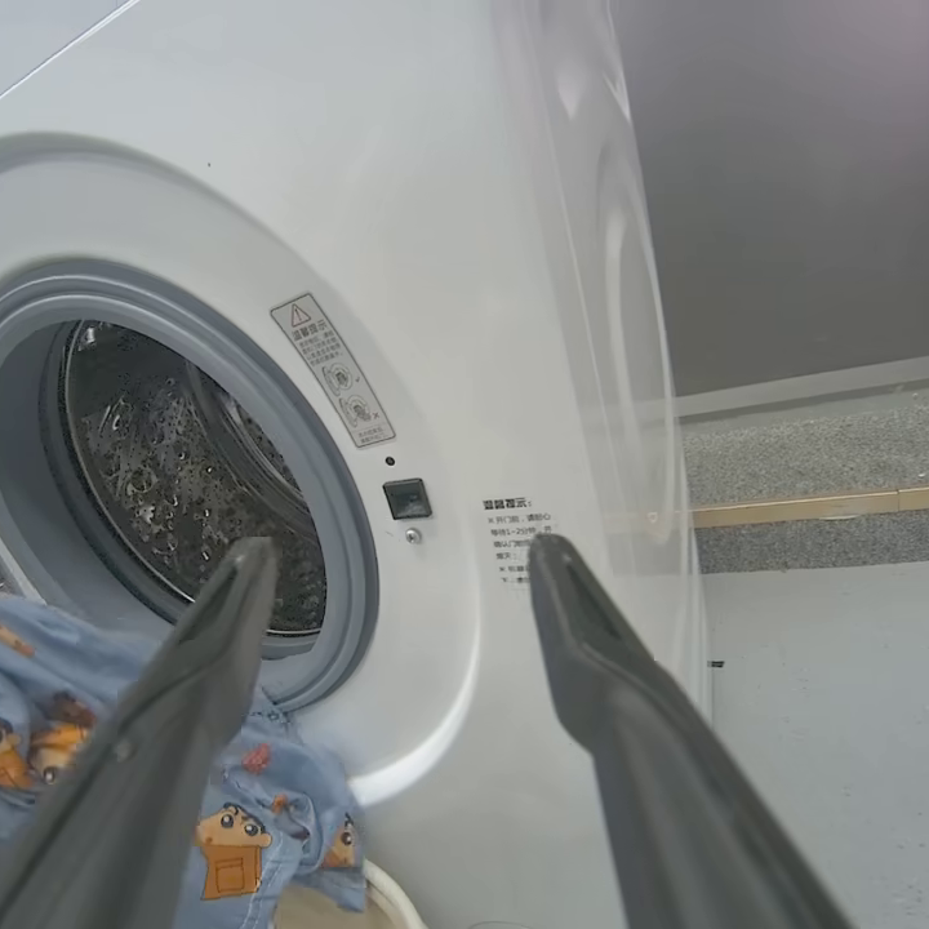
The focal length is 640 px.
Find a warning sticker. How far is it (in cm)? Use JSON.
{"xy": [299, 314], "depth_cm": 31.5}
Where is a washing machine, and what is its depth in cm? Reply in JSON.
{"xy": [196, 256], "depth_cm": 32.4}
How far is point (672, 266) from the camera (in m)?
1.05
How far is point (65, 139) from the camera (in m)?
0.31
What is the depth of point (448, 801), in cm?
40.5
